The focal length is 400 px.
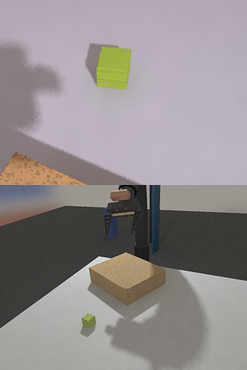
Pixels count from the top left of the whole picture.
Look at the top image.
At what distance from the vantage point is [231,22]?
0.49 meters

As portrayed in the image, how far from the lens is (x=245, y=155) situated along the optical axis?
1.259ft

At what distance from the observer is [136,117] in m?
0.41

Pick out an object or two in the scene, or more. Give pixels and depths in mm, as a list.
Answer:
- cube (113,68): 402 mm

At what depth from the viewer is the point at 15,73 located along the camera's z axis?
0.44 m
